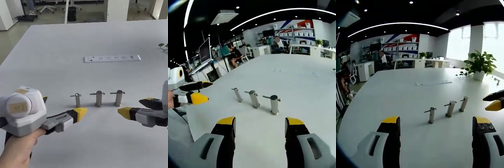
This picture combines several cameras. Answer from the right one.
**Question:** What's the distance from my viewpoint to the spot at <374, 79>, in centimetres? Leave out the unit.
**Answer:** 60.8

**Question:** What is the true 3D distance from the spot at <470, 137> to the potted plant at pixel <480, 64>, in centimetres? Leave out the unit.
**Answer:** 74.4

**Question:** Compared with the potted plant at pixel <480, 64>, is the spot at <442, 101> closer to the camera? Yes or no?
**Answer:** Yes

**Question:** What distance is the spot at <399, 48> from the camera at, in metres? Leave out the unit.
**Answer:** 4.695

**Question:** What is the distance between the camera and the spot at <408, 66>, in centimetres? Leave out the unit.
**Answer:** 488.1

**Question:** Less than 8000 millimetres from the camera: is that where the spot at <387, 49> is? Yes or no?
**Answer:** Yes

